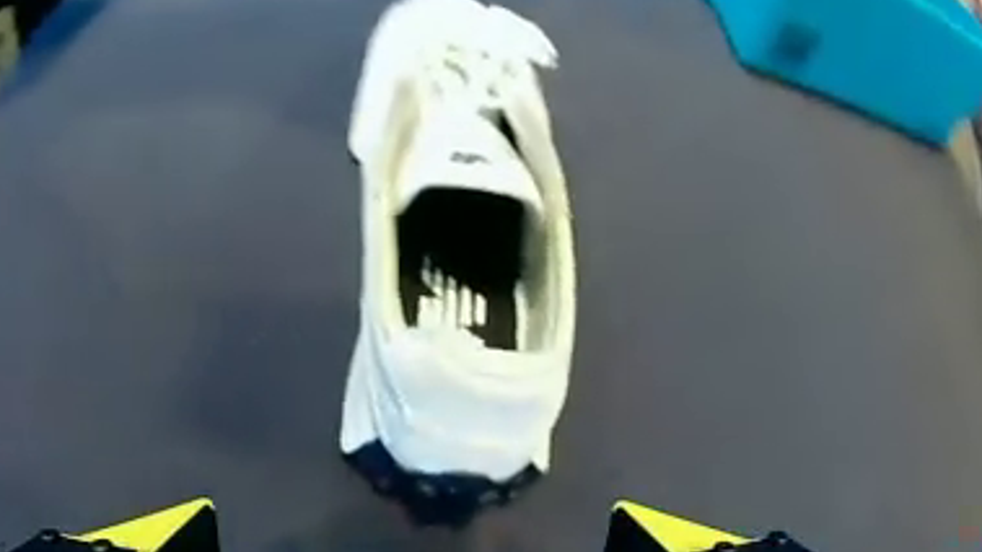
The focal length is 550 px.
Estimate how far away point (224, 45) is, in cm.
35.3
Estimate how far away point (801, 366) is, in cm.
26.3
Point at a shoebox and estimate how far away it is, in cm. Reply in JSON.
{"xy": [830, 6], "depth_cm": 28.2}
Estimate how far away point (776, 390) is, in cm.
25.7
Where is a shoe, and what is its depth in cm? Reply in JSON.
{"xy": [457, 390], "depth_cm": 15.1}
